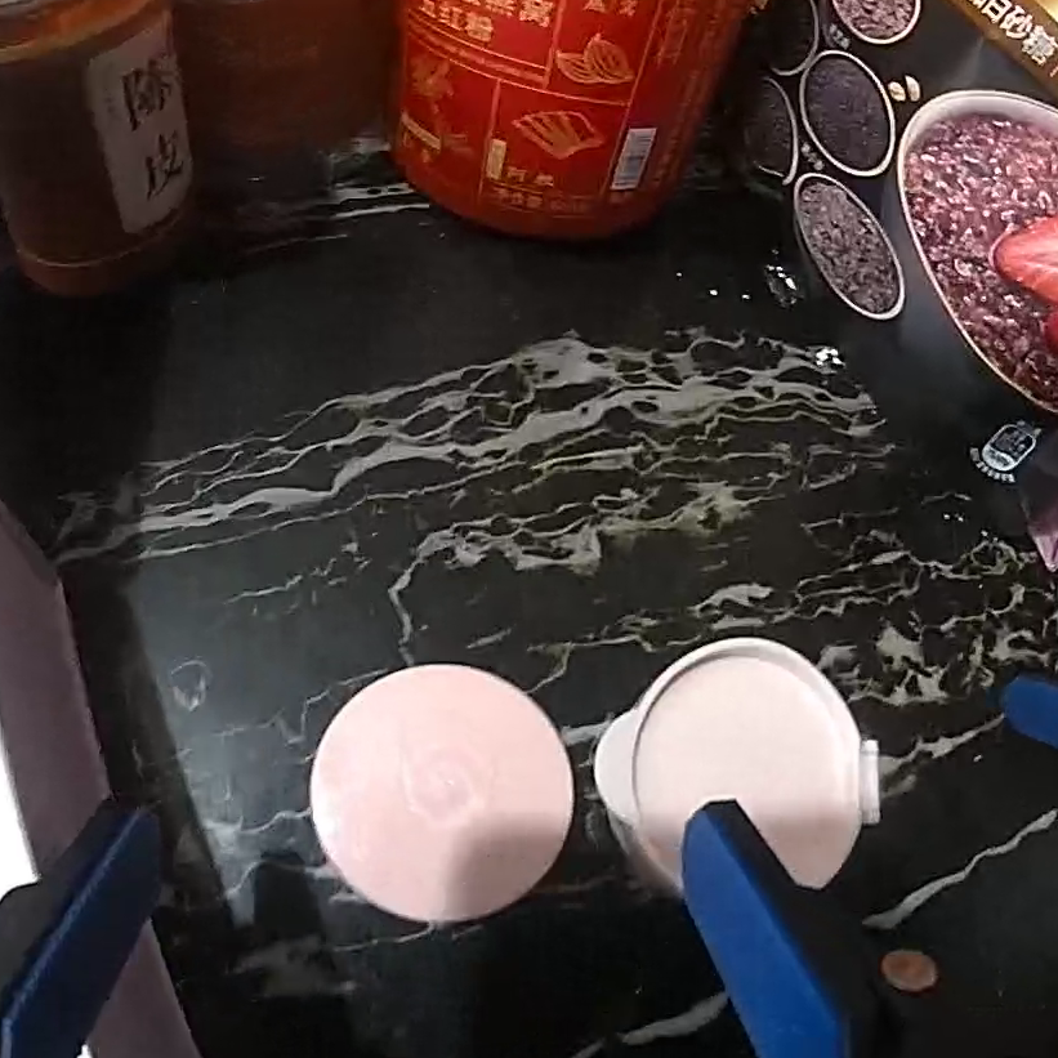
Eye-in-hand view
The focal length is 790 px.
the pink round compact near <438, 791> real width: 2.0 inches
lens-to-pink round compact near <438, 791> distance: 5.8 inches
